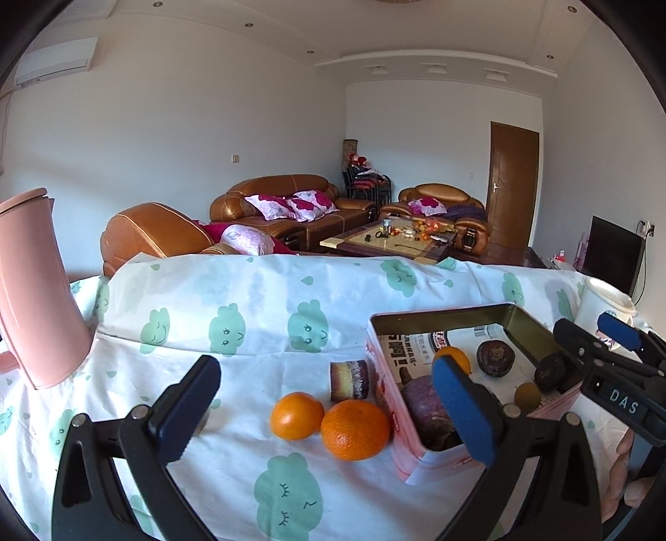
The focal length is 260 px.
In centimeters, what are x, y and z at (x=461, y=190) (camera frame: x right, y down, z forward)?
(211.1, -146.1, 336.0)

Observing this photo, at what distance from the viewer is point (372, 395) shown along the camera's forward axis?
20.1 centimetres

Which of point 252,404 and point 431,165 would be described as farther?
point 431,165

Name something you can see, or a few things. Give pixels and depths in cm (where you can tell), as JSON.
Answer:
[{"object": "pink tin", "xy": [410, 454], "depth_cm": 11.9}, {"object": "cloud-print cloth", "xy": [249, 308], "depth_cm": 28.1}, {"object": "pink jug", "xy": [31, 291]}, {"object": "large purple fruit", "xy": [424, 402], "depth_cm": 13.9}]

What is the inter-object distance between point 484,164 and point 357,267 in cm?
432.4

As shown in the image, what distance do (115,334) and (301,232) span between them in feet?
6.833

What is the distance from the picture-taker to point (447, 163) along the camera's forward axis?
11.511 feet

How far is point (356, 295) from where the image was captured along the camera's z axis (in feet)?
0.934

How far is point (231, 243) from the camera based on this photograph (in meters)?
1.267

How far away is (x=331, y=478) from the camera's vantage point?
0.133m

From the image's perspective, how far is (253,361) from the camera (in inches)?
9.28

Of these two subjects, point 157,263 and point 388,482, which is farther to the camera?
point 157,263

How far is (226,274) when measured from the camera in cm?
29.8

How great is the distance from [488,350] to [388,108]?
15.535 feet

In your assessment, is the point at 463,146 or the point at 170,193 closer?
the point at 170,193

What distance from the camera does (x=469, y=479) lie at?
4.65 inches

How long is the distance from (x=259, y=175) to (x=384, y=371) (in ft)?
10.198

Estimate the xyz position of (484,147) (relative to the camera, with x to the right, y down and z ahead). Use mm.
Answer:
(2576, -2228, 3092)
